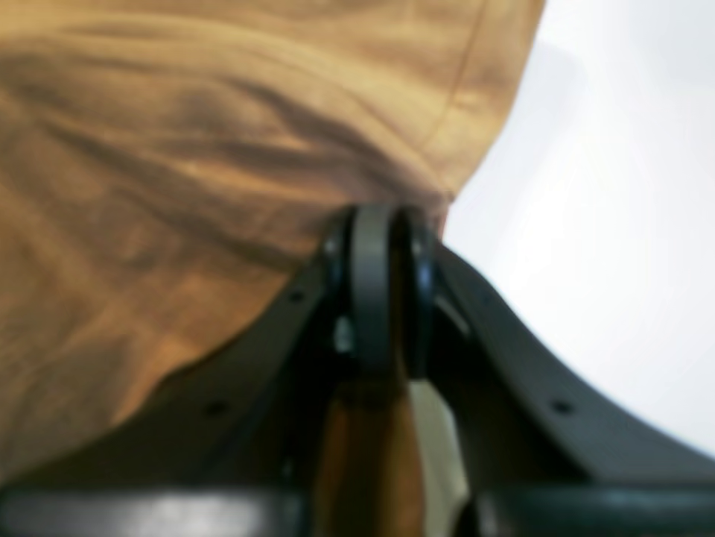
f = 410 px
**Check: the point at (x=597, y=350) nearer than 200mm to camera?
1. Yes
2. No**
1

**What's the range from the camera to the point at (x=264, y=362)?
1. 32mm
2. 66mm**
2

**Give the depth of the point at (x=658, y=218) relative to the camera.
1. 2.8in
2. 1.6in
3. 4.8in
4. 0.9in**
3

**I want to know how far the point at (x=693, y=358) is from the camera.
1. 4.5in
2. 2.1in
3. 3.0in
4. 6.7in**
1

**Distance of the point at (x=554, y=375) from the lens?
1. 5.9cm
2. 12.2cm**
1

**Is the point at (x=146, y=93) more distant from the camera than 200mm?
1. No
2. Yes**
1

